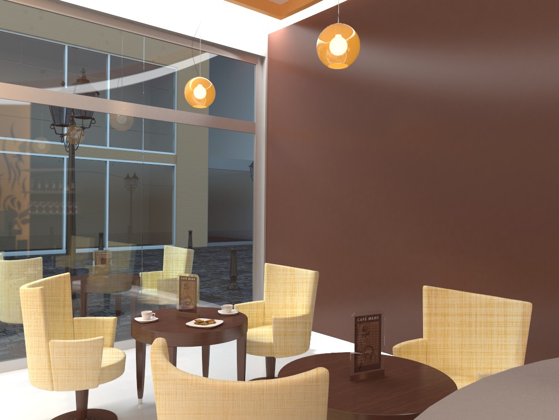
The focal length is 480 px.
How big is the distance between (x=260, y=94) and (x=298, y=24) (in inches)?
39.3

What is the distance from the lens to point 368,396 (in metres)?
2.18

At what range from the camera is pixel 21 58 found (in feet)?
14.8

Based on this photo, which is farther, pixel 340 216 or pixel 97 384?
pixel 340 216

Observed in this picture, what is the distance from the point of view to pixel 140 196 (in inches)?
208

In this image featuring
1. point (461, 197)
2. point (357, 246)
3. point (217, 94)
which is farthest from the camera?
point (217, 94)

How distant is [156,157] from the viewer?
541 cm

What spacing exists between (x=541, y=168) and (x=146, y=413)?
134 inches

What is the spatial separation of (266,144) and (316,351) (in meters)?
2.69

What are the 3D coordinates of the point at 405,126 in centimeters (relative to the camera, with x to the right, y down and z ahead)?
(121, -80, 464)

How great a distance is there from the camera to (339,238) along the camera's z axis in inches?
210

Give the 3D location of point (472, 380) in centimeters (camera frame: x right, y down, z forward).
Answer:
(120, 106, 301)

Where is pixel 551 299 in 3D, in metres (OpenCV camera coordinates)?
(1.94, 0.64, 3.45)

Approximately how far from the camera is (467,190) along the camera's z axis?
408 centimetres

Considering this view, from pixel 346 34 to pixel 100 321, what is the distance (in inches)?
108

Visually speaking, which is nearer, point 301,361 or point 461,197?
point 301,361

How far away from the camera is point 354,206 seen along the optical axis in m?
5.17

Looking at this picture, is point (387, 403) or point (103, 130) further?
point (103, 130)

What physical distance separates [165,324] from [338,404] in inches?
69.7

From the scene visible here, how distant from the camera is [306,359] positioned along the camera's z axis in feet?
8.93

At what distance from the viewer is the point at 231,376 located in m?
4.39

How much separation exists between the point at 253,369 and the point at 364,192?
82.2 inches

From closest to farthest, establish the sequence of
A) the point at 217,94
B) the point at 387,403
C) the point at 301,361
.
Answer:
the point at 387,403 → the point at 301,361 → the point at 217,94
